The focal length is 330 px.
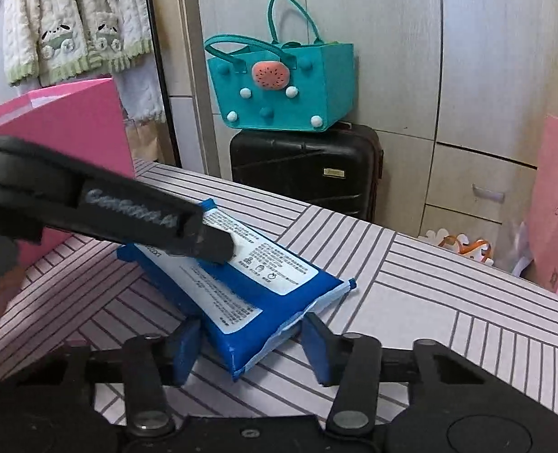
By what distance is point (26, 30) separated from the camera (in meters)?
0.70

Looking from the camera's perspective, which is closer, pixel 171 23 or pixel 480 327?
pixel 480 327

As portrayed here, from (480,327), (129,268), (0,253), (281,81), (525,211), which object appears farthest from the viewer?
(525,211)

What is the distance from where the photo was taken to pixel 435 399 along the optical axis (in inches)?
2.23

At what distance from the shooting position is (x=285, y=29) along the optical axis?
2.685 feet

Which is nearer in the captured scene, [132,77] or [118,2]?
[118,2]

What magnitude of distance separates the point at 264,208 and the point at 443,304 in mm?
150

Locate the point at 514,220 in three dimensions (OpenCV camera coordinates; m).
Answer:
(0.647, -0.026, 0.766)

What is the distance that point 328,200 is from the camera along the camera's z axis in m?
0.79

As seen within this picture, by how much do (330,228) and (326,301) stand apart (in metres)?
0.08

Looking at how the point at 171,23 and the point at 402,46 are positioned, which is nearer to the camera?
the point at 402,46

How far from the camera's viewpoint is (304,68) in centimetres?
67.4

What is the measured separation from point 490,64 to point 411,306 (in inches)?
30.14

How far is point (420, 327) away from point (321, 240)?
0.09 m

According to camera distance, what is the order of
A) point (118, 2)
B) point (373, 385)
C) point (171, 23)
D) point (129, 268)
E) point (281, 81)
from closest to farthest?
point (373, 385) → point (129, 268) → point (281, 81) → point (118, 2) → point (171, 23)

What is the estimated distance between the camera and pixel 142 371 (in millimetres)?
72

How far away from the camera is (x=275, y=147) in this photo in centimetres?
77.7

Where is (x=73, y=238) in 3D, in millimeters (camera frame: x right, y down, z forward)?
(-167, 8, 240)

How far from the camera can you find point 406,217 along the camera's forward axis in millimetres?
962

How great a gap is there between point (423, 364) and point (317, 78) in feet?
2.29

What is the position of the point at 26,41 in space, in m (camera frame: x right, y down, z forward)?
(-0.765, -0.600, 0.717)

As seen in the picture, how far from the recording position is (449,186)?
0.85 metres

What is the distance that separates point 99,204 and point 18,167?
0.092 ft
